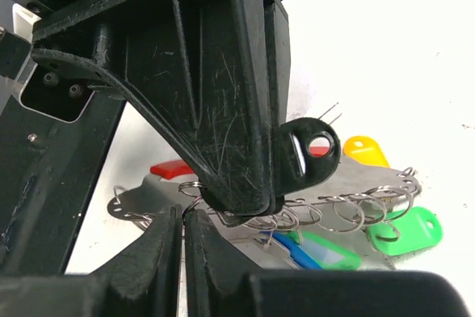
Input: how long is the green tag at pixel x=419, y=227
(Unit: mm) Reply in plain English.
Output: 37 millimeters.
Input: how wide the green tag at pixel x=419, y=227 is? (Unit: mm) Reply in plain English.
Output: 19 millimeters wide.
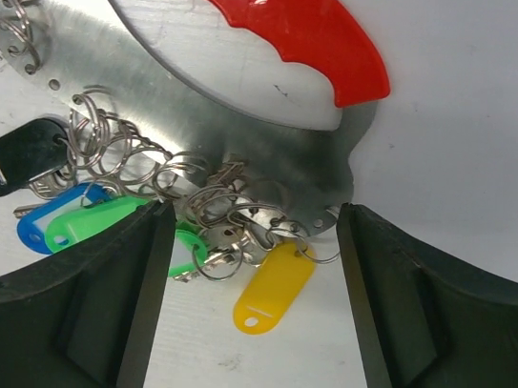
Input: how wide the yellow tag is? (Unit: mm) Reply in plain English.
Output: 21 millimeters wide.
